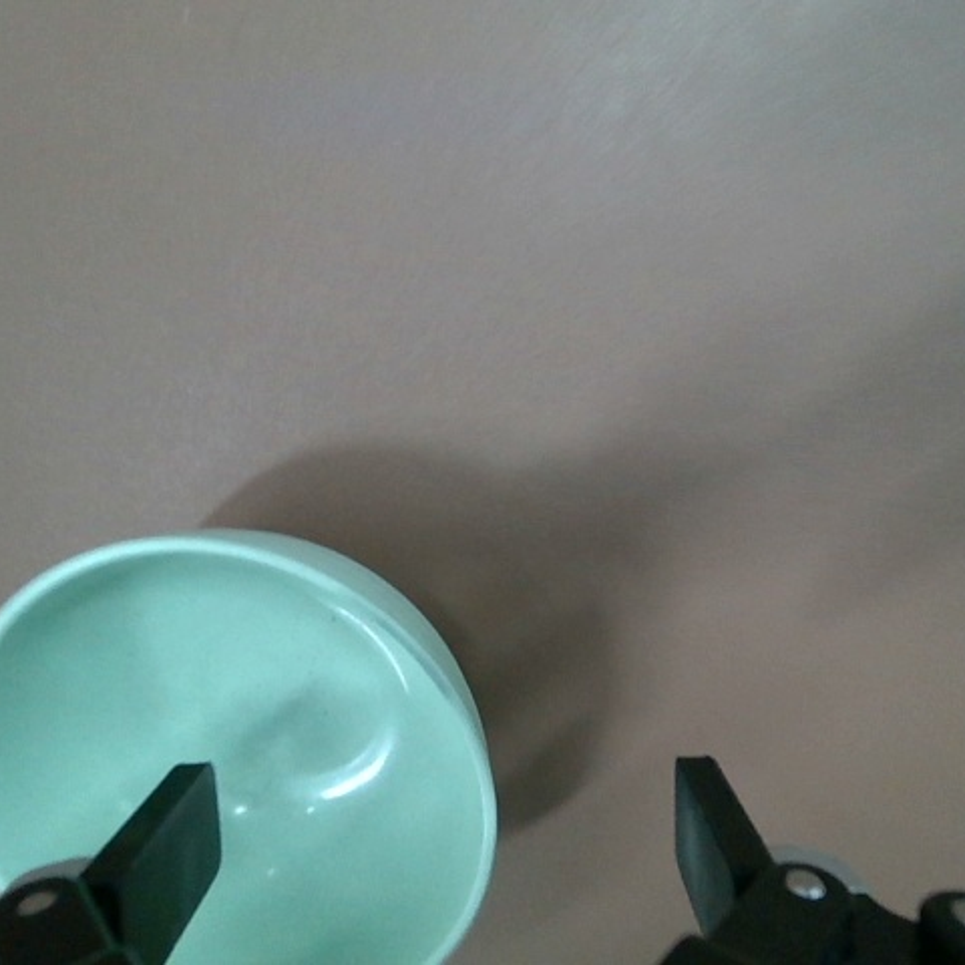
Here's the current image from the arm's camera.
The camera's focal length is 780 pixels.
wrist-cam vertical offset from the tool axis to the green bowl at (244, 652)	9 mm up.
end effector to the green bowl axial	48 mm.
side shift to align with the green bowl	58 mm to the left.
